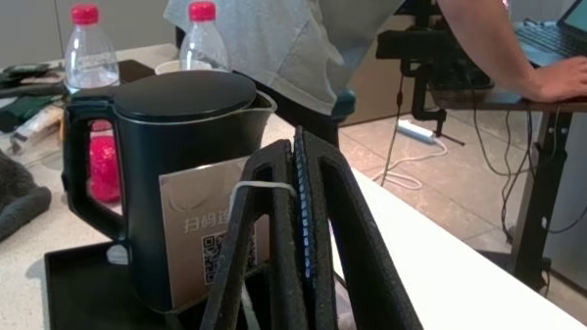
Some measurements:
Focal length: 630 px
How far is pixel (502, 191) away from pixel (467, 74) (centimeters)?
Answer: roughly 120.1 centimeters
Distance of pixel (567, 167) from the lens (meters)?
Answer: roughly 1.715 meters
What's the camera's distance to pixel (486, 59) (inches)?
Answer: roughly 42.3 inches
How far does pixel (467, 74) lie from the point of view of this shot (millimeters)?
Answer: roughly 1240 millimeters
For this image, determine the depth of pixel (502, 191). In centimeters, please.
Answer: roughly 233.5 centimeters
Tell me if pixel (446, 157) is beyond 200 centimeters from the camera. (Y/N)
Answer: Y
